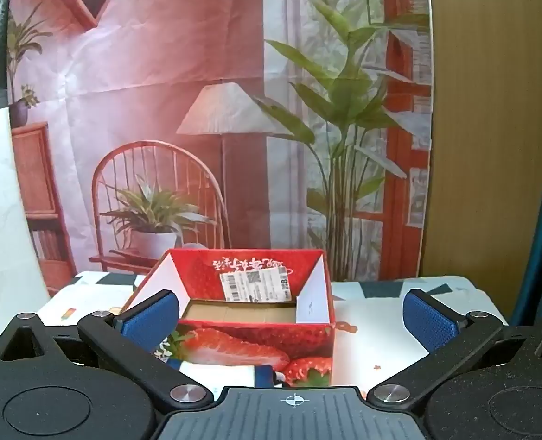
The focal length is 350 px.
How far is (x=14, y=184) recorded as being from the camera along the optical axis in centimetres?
106.4

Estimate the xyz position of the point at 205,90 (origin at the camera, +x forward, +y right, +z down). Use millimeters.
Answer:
(794, -164, -314)

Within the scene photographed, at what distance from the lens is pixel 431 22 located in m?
0.631

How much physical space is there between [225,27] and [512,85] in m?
0.709

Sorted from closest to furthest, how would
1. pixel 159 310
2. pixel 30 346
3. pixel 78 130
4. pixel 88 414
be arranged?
pixel 88 414
pixel 30 346
pixel 159 310
pixel 78 130

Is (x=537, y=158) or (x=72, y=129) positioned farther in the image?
(x=72, y=129)

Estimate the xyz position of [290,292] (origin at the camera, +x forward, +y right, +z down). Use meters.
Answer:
(0.684, 0.037, 0.145)

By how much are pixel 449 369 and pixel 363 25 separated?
2.647ft

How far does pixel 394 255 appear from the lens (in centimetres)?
87.2

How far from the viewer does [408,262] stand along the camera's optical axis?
874 millimetres

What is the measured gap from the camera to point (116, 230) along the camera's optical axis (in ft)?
3.179

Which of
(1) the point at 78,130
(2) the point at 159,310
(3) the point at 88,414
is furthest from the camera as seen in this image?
(1) the point at 78,130

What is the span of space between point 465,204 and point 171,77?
796 mm

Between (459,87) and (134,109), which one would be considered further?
(134,109)

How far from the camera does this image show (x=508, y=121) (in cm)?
66.5

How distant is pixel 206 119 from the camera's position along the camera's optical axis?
0.820m

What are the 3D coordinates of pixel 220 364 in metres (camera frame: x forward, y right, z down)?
(0.478, -0.076, 0.214)

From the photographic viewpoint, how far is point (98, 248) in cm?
100.1

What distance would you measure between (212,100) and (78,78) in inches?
16.62

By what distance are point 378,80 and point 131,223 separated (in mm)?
768

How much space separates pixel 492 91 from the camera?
64.7cm

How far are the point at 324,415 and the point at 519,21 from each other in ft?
3.093

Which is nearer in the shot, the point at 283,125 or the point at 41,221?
the point at 283,125
